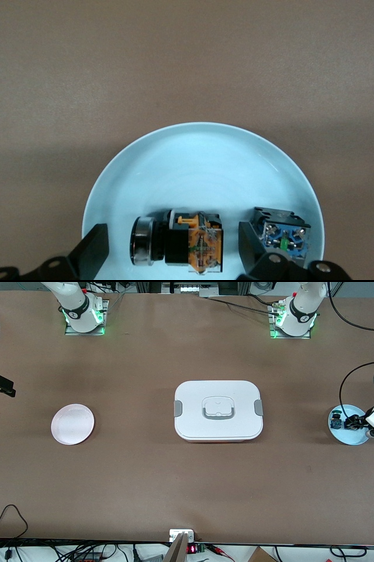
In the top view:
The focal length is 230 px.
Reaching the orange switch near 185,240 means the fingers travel 0.008 m to the right, 0.005 m down and 0.007 m back.
